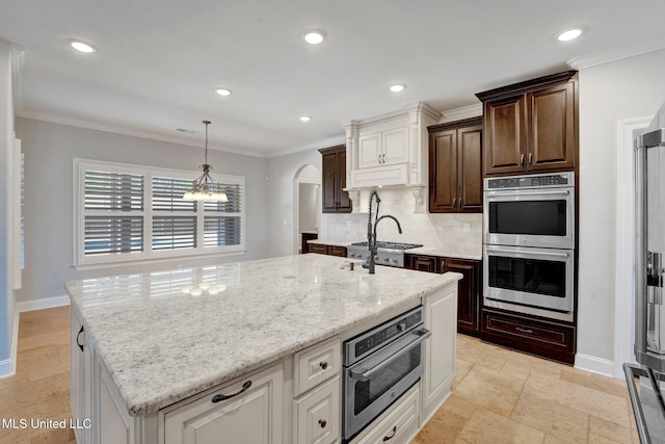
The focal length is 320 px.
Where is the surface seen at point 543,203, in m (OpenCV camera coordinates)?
(1.91, -0.17, 2.87)

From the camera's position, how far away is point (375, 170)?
4.30m

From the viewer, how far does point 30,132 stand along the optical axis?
4.25 meters

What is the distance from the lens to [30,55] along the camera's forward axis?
105 inches

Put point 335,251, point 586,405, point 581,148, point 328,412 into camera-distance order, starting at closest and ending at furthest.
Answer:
point 328,412
point 586,405
point 581,148
point 335,251

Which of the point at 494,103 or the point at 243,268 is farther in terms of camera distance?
the point at 494,103

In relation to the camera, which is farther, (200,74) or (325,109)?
(325,109)

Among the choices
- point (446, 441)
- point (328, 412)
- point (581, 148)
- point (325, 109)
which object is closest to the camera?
point (328, 412)

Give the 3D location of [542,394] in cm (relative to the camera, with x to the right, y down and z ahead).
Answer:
(157, 128, 236)

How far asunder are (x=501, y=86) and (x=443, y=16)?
1.44m

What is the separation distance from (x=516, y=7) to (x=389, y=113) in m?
2.17

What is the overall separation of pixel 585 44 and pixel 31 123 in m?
6.26

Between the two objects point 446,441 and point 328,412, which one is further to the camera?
point 446,441

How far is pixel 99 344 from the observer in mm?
1043

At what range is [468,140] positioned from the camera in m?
3.65

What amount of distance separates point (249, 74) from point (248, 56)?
1.16ft

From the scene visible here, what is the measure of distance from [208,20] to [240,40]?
11.4 inches

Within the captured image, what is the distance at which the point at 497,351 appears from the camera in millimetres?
3080

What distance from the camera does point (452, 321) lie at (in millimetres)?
2207

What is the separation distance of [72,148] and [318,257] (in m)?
4.16

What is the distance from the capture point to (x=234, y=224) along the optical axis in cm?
650

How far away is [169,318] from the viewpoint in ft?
4.29

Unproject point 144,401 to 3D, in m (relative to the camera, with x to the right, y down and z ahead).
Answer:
(-0.43, 0.41, 0.73)
